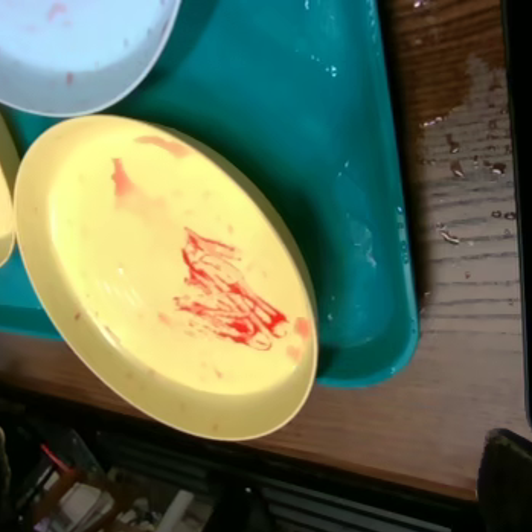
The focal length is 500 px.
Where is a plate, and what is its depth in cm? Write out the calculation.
Pixel: (168, 273)
Opposite edges: (48, 132), (290, 417)
Span in the image = √((290 - 48)² + (417 - 132)²) = 374 px
Real span ≈ 17.9 cm
Depth = focal length · real span / span in the image = 500 · 17.9 / 374 = 23.9 cm
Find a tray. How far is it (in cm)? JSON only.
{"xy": [266, 83], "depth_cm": 18.4}
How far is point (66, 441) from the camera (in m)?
0.457
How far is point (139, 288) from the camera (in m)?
0.282
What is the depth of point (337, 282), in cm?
22.4
